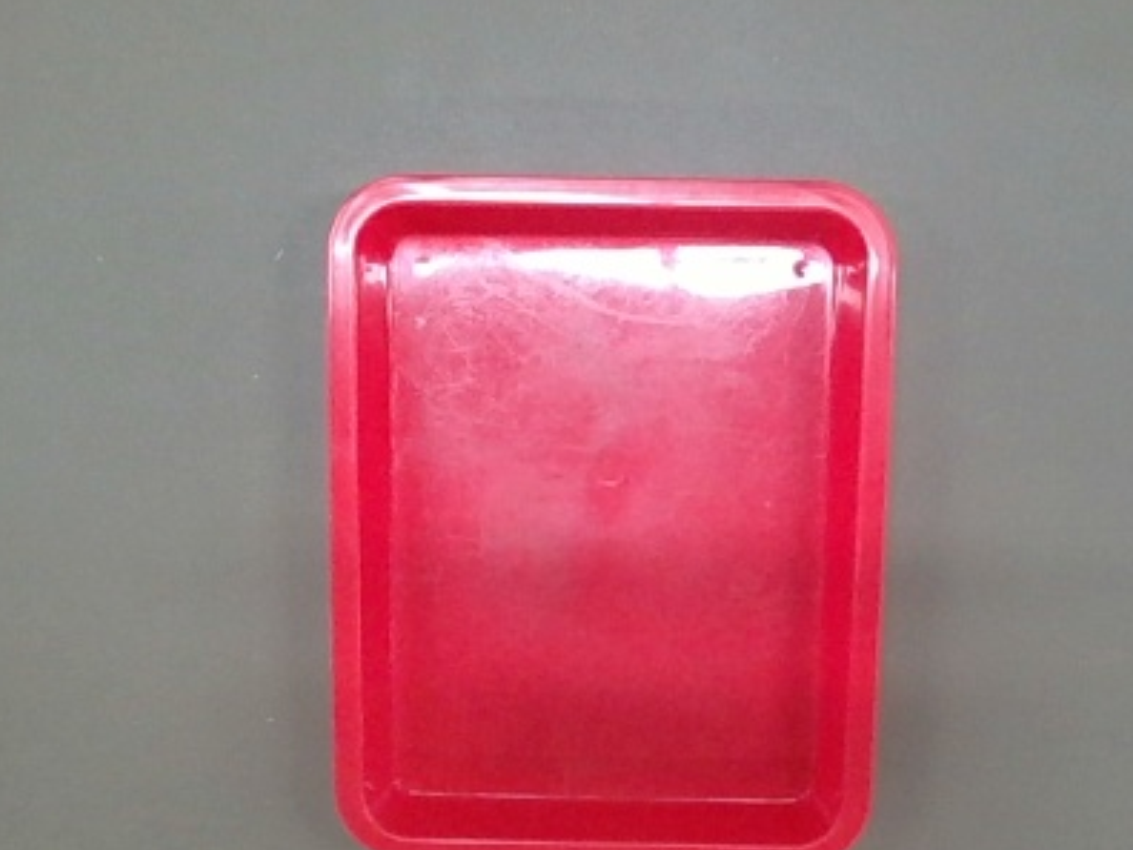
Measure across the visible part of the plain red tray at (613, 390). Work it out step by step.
Physical size ≈ 26.2 cm
Edges: (333, 519), (882, 525)
Apparent size = √((882 − 333)² + (525 − 519)²) = 549 px
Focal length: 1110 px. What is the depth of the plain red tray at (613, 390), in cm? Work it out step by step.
Depth = focal length × physical size / apparent size = 1110 × 26.2 / 549 = 53.0 cm
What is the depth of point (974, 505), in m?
0.56
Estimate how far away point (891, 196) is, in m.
0.54
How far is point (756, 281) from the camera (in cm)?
54.1
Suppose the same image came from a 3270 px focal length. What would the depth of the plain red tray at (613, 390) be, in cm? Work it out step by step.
Depth = focal length × physical size / apparent size = 3270 × 26.2 / 549 = 156.1 cm
